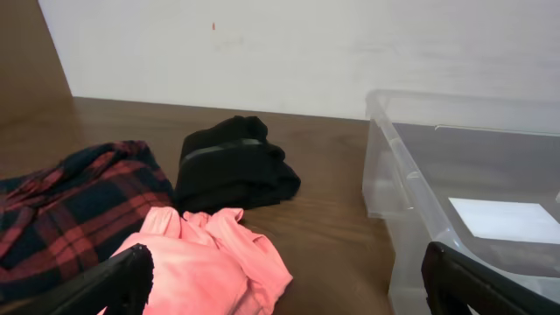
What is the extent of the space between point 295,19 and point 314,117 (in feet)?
0.631

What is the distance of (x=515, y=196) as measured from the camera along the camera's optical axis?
38.4 cm

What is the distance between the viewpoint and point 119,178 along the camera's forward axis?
0.331 meters

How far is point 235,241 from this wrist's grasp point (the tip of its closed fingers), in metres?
0.183

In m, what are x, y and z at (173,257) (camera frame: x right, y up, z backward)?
(-0.087, -0.080, -0.227)

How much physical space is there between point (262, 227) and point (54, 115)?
512 millimetres

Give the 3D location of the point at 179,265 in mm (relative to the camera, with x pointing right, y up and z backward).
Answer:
(-80, -84, -222)

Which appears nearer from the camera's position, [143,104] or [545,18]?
[545,18]

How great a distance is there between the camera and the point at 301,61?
1.818ft

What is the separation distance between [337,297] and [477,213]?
0.734ft

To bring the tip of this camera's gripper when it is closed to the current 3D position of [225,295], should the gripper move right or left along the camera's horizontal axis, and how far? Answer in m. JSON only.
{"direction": "left", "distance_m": 0.042}

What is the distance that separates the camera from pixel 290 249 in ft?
1.001

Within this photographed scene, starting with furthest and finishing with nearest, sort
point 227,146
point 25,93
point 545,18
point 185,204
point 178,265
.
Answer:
point 25,93, point 545,18, point 227,146, point 185,204, point 178,265

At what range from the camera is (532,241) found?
12.55 inches

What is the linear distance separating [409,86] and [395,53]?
0.233 ft

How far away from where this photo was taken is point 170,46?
1.863 feet

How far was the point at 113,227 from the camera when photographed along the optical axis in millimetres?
284

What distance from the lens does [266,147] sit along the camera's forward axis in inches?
15.15

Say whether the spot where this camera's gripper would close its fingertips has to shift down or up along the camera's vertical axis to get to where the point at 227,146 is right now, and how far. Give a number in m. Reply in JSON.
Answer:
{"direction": "up", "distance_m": 0.050}

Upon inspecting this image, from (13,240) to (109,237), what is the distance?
0.246 feet

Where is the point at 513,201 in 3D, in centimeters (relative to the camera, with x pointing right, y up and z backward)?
(30.8, -5.8, -37.6)

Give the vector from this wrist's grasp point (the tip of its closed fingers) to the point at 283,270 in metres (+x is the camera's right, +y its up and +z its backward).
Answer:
(0.002, -0.067, -0.158)

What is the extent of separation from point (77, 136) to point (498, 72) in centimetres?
76.9

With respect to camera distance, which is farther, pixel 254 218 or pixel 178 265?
pixel 254 218

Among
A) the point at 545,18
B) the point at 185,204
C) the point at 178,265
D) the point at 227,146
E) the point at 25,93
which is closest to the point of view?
the point at 178,265

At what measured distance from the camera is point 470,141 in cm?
35.7

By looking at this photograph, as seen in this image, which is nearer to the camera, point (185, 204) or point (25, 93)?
point (185, 204)
